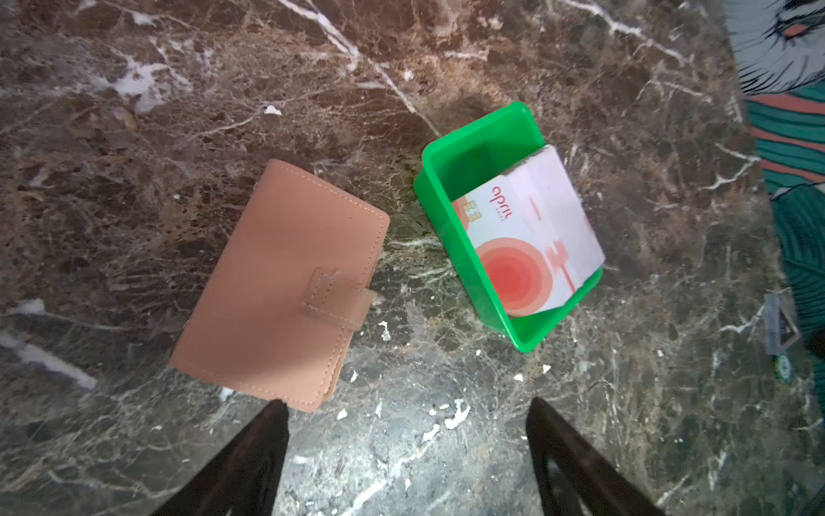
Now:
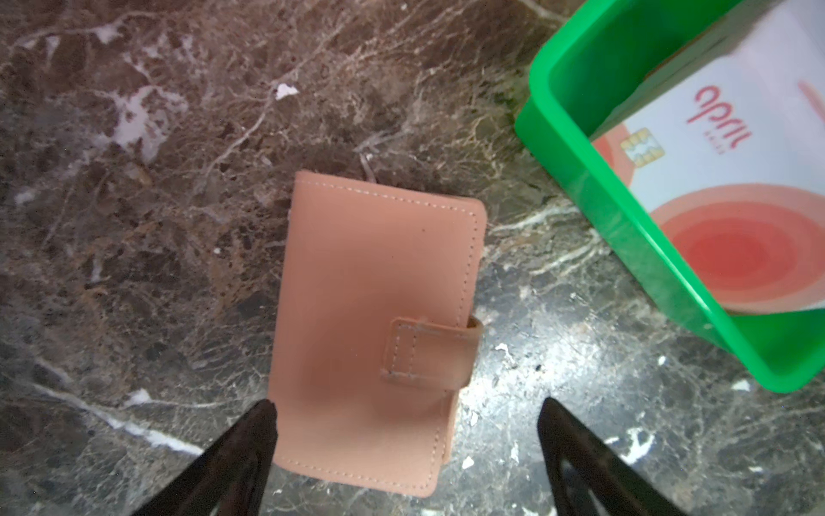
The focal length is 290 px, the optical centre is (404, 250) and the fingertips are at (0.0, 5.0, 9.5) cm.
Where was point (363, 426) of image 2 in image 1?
[272, 346]
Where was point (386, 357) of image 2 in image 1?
[307, 294]
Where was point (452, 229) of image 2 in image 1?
[368, 223]
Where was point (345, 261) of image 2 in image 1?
[293, 222]
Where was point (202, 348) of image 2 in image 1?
[127, 273]
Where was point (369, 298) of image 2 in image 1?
[304, 251]
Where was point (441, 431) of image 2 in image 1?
[333, 360]
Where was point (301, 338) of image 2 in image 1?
[244, 267]
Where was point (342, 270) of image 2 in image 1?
[289, 227]
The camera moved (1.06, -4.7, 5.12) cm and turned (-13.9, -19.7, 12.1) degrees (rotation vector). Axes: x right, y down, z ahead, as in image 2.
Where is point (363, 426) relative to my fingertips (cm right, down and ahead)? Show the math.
Match in image 1: (272, 346)
Lens distortion: small
With the camera's turn undone = (272, 346) rotated by (13.9, 19.7, -12.1) degrees = (396, 280)
Shift in y = 280 - 426 = -146 px
Pixels from centre = 280 - 250 = 30 px
Depth = (focal length * move down - pixels from centre * move ahead) / shift = (290 * (-4.7) - 30 * 5.12) / (-146) = (-1363 - 153.6) / (-146) = -1516.6 / (-146) = 10.4 cm
Right of the camera: about -1.4 cm
Down from the camera: about 6.0 cm
Offset = (right, down, depth) - fingertips = (-1.4, 6.0, 10.4) - (0.0, 5.0, 9.5) = (-1.4, 1.0, 0.9) cm
Would closing now pinch that exact spot? maybe
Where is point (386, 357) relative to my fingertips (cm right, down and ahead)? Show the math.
Match in image 1: (307, 294)
Lens distortion: small
With the camera's turn undone = (307, 294) rotated by (13.9, 19.7, -12.1) degrees = (414, 231)
Shift in y = 231 - 357 = -126 px
Pixels from centre = 231 - 250 = -19 px
Depth = (focal length * move down - pixels from centre * move ahead) / shift = (290 * (-4.7) - (-19) * 5.12) / (-126) = (-1363 - (-97.28)) / (-126) = -1265.72 / (-126) = 10.0 cm
Right of the camera: about -0.6 cm
Down from the camera: about 3.5 cm
Offset = (right, down, depth) - fingertips = (-0.6, 3.5, 10.0) - (0.0, 5.0, 9.5) = (-0.6, -1.5, 0.5) cm
Would closing now pinch that exact spot? maybe
